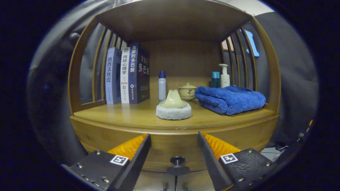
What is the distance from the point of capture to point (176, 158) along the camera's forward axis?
14.1 centimetres

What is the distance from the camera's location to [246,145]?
138mm

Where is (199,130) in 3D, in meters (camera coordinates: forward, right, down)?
(0.143, 0.047, 0.065)

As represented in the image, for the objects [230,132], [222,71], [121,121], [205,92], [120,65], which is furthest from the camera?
[222,71]

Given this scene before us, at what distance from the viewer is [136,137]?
4.90 inches

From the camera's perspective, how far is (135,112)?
235 millimetres

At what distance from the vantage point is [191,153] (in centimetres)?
14.1

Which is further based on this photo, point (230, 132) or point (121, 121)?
point (121, 121)

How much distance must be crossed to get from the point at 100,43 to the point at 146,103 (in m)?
0.317

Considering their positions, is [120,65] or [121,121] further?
[120,65]

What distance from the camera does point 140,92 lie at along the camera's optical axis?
37.7cm

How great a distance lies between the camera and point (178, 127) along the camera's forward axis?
0.151 metres

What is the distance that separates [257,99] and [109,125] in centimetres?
33.6

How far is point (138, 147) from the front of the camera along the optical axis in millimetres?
96

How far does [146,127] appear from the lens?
0.152 m

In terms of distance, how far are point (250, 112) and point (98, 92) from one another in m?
0.461

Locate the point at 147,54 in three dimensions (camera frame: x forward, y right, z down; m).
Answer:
(0.429, -0.110, -0.222)

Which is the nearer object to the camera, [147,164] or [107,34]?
[147,164]

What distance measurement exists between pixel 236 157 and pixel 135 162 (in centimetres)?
9.4

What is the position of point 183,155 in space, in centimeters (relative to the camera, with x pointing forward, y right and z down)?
(14.2, 2.2, 11.8)

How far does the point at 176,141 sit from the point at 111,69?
1.109 feet

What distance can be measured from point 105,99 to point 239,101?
41.2cm

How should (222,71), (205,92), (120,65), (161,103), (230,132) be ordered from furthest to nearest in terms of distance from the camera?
(222,71) > (120,65) > (205,92) > (161,103) > (230,132)
